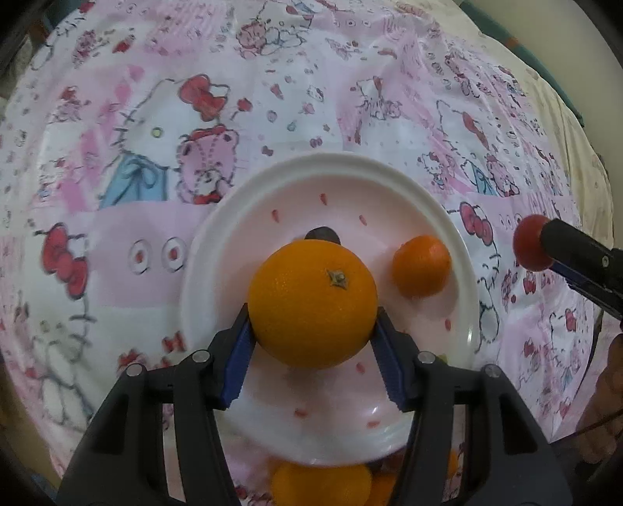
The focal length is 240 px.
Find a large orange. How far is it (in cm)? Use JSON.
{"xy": [312, 296], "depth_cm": 8.8}
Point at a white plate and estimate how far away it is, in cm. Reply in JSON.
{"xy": [329, 417], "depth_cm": 12.0}
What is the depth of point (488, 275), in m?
0.18
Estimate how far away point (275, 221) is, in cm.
14.4
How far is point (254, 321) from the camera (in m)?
0.10
